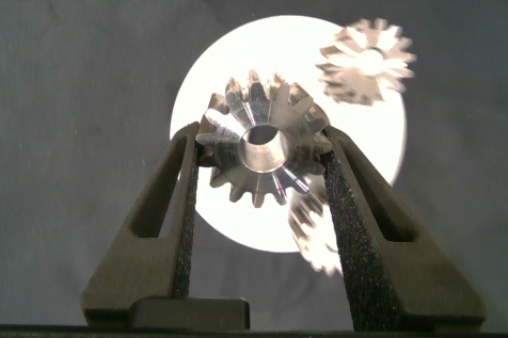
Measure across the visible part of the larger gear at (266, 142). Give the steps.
True span ≈ 4.0 cm
Opposite edges: (204, 118), (320, 164)
Span in pixels = √((320 − 204)² + (164 − 118)²) = 125 px
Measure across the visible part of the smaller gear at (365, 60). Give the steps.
True span ≈ 3.9 cm
Opposite edges: (351, 25), (381, 99)
Span in pixels = √((381 − 351)² + (99 − 25)²) = 80 px
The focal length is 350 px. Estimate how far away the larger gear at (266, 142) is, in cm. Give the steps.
Depth = focal length × true span ÷ span in pixels = 350 × 4.0 ÷ 125 = 11.2 cm
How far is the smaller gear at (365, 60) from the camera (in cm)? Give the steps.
Depth = focal length × true span ÷ span in pixels = 350 × 3.9 ÷ 80 = 17.1 cm
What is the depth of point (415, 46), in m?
0.207
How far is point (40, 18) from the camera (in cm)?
18.5
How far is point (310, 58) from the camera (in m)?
0.194
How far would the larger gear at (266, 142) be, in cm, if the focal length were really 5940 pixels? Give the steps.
Depth = focal length × true span ÷ span in pixels = 5940 × 4.0 ÷ 125 = 190.1 cm
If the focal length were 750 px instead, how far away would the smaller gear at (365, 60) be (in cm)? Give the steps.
Depth = focal length × true span ÷ span in pixels = 750 × 3.9 ÷ 80 = 36.6 cm
